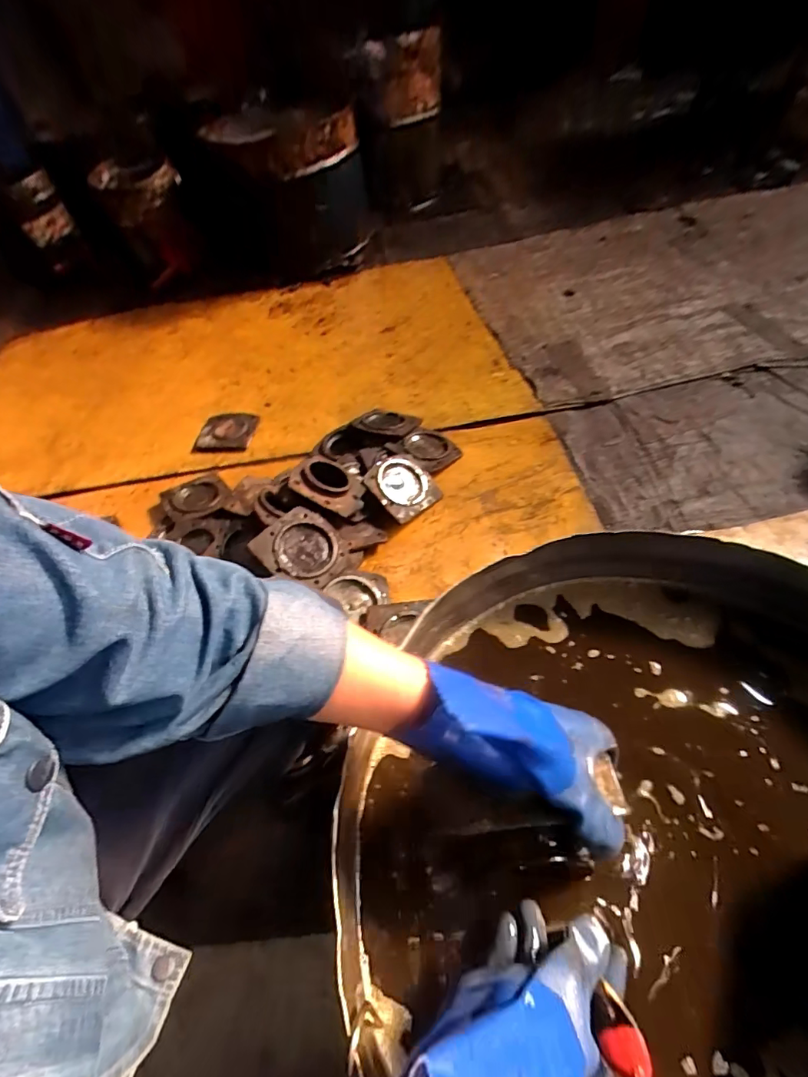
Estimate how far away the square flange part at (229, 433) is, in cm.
148.7
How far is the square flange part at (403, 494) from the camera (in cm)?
116.3
